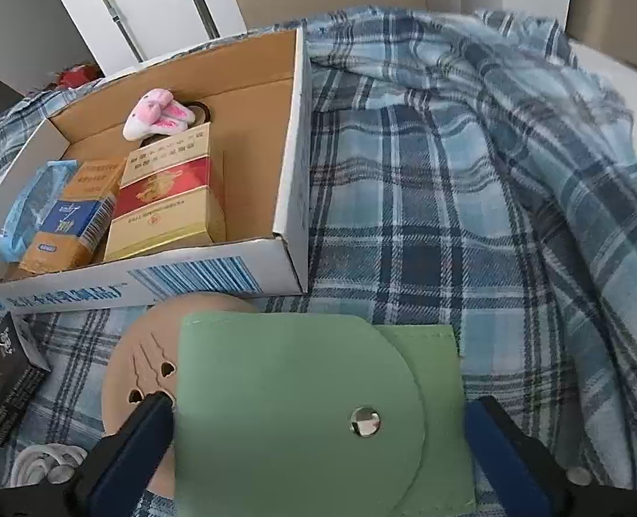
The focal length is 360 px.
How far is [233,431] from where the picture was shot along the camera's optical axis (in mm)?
96

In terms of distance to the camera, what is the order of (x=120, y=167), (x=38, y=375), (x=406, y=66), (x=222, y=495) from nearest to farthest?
(x=222, y=495)
(x=38, y=375)
(x=120, y=167)
(x=406, y=66)

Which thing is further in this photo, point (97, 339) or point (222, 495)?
point (97, 339)

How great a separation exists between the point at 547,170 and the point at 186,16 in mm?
1658

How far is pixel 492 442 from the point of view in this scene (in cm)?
8.1

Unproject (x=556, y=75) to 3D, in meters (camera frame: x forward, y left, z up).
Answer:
(0.154, -0.134, 0.108)

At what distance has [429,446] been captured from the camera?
98mm

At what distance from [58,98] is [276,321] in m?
0.458

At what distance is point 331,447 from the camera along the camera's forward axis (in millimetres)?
95

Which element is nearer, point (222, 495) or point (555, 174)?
point (222, 495)

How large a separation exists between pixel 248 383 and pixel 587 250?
0.411 feet

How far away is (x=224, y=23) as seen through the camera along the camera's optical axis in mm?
1282

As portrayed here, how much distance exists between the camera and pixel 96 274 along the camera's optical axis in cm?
12.7

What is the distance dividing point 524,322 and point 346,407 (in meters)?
0.077

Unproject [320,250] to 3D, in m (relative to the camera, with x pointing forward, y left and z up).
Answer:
(0.157, -0.001, 0.003)

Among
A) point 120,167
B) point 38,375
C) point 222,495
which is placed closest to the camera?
point 222,495

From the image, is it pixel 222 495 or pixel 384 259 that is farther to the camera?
pixel 384 259

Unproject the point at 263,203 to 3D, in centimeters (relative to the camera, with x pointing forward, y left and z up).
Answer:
(17.8, 2.7, 2.8)

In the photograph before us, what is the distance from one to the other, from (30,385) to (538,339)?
9.36 inches

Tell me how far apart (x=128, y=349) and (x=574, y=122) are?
0.218 metres

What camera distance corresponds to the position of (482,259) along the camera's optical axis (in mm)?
139

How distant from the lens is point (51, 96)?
342 mm

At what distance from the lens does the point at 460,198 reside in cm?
15.8
